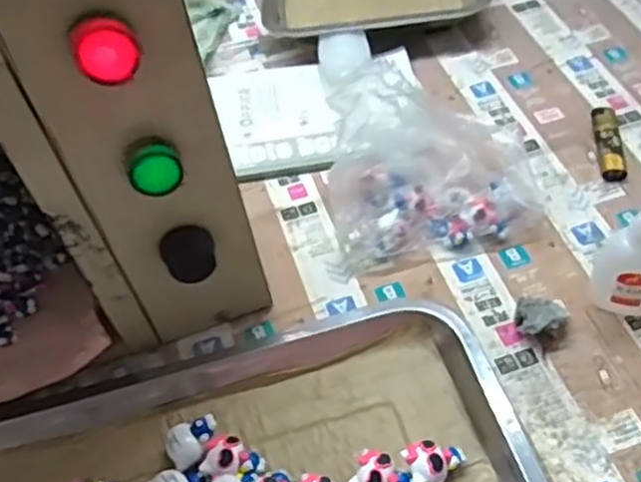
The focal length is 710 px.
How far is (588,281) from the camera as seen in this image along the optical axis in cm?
48.4

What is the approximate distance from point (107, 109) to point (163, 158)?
0.034 metres

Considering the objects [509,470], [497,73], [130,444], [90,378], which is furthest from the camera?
[497,73]

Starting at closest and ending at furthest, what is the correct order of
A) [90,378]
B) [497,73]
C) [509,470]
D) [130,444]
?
1. [509,470]
2. [130,444]
3. [90,378]
4. [497,73]

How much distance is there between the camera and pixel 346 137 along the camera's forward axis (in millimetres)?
530

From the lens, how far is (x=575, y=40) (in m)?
0.669

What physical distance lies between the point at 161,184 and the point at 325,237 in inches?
6.96

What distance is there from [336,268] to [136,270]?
0.145m

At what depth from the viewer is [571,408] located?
419 millimetres

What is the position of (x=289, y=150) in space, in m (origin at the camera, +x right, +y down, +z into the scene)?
(-0.022, -0.071, 0.605)

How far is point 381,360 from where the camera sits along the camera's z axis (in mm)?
458

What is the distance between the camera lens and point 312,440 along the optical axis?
425mm

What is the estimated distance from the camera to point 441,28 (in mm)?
699

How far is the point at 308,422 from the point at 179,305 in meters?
0.116

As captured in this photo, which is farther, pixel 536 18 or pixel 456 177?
pixel 536 18

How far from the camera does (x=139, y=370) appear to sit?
0.482 metres

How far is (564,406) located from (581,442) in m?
0.026

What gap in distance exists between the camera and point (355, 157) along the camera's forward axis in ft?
1.650

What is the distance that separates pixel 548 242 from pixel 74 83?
12.96 inches

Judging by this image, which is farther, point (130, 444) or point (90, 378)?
point (90, 378)

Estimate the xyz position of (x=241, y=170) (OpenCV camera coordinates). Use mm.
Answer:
(-60, -53, 596)

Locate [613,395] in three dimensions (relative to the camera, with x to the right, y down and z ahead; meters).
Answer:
(0.186, 0.097, 0.424)

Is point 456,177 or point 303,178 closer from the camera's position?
point 456,177
